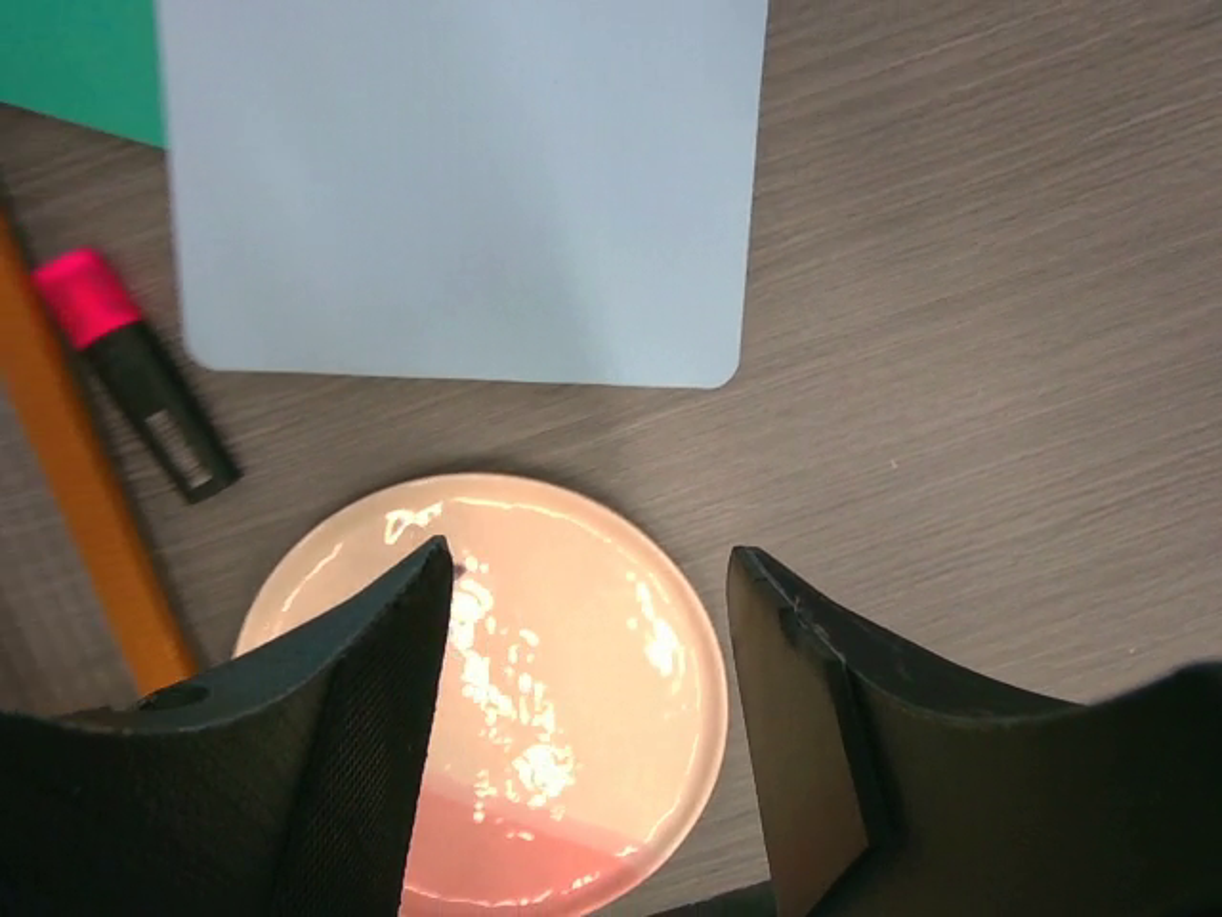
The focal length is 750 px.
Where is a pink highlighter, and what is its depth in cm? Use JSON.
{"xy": [100, 319], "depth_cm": 28.7}
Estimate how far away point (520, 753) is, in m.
0.33
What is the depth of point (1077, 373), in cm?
31.6
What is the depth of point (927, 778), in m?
0.06
